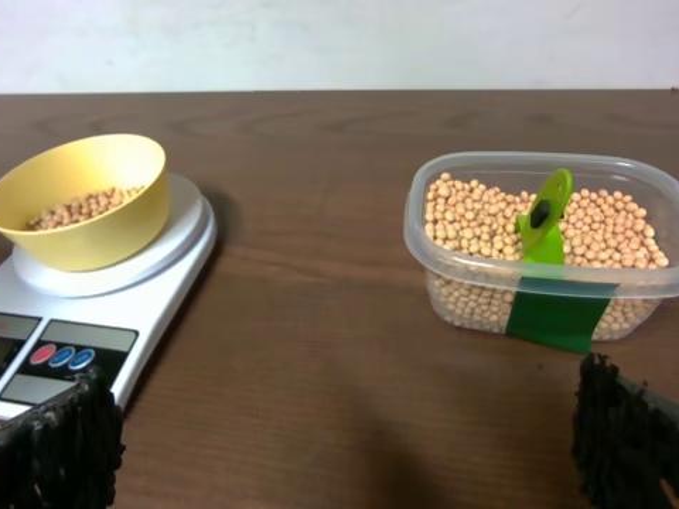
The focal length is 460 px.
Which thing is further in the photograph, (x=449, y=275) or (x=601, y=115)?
(x=601, y=115)

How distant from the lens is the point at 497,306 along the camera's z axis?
25.8cm

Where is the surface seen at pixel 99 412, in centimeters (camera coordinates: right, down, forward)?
(-4.7, 3.1, 9.0)

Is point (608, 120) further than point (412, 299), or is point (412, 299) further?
point (608, 120)

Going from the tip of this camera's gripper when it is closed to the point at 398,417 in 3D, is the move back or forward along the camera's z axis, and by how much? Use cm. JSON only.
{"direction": "forward", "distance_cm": 15.1}

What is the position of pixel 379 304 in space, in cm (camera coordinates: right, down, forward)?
(2.7, 3.4, 30.9)

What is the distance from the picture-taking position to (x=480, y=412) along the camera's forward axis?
245 mm

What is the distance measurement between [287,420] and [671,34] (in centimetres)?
56.3

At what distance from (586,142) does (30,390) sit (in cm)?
49.0

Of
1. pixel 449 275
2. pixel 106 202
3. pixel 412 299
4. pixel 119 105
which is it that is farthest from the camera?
pixel 119 105

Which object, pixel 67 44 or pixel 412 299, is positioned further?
pixel 67 44

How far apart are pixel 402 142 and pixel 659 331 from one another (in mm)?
285

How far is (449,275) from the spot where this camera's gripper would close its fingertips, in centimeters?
15.7

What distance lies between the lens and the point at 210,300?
0.324 metres

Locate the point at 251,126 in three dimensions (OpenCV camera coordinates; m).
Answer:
(-0.102, -0.148, 0.529)

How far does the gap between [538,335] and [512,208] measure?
82 mm

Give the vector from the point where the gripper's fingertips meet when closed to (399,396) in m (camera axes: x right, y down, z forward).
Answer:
(0.034, 0.045, 0.161)

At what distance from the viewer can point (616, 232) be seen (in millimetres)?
276

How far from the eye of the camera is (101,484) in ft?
0.296

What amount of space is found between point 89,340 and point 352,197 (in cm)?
23.1

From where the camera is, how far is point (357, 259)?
0.344 metres

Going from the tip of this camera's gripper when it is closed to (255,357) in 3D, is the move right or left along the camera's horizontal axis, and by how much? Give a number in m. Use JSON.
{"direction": "left", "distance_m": 0.052}

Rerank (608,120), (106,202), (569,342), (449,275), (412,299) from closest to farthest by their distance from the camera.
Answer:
(449,275) < (569,342) < (412,299) < (106,202) < (608,120)

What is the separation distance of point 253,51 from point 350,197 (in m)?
0.294

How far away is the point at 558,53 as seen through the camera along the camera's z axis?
20.53 inches

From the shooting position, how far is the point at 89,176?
1.163 feet

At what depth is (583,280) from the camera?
21.8cm
